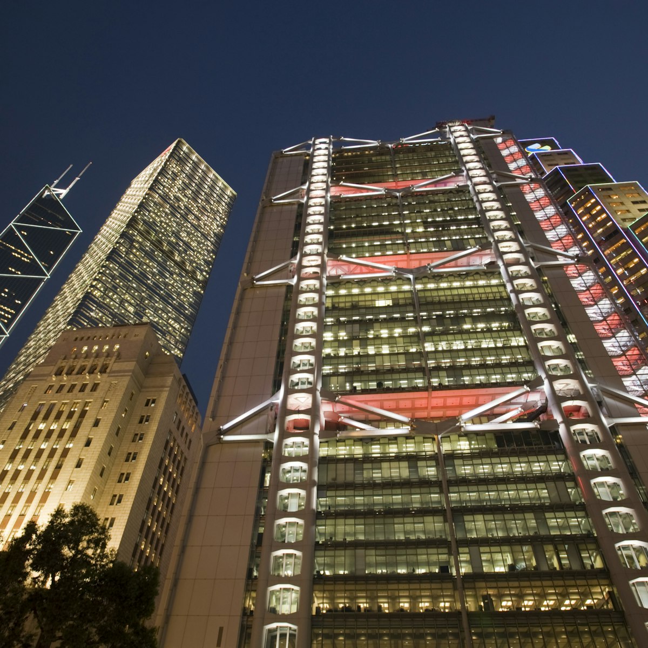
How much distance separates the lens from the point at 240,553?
47.6 m

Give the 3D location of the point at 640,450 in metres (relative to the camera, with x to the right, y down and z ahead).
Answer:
(29.19, 11.69, 51.22)

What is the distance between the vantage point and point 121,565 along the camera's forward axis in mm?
30828

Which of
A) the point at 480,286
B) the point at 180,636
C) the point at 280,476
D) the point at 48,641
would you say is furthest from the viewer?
the point at 480,286

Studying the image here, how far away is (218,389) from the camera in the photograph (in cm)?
6250

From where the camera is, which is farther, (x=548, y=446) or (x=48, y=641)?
(x=548, y=446)

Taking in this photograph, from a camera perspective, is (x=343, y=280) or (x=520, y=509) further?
(x=343, y=280)

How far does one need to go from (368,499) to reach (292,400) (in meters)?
13.2

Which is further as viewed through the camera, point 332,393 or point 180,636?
point 332,393

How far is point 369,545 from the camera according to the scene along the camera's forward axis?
48031 millimetres

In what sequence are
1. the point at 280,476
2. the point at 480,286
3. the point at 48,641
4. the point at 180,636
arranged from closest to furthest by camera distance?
the point at 48,641 → the point at 180,636 → the point at 280,476 → the point at 480,286

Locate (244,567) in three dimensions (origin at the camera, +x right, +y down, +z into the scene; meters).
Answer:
(-6.68, 20.45, 46.53)

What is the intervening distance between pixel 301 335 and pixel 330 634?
32860 mm

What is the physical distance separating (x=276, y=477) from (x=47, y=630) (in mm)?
25356

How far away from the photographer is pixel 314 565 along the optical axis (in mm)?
46844

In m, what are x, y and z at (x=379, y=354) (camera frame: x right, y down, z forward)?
(6.62, 3.61, 65.69)

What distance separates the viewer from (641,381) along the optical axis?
191 feet

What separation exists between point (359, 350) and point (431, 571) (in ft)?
89.9

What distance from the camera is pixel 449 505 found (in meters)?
49.3

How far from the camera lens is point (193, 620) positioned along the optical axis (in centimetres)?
4384

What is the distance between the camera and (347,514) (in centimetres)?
5047

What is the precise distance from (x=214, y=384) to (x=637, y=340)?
47.7 meters

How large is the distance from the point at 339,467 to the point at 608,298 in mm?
39180
